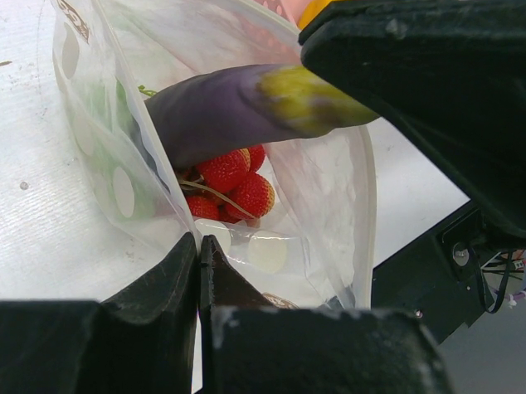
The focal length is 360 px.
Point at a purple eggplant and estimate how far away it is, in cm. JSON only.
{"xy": [216, 111], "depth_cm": 14.2}
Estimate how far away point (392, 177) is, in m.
0.451
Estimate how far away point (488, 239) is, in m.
0.479
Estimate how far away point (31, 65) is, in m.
0.320
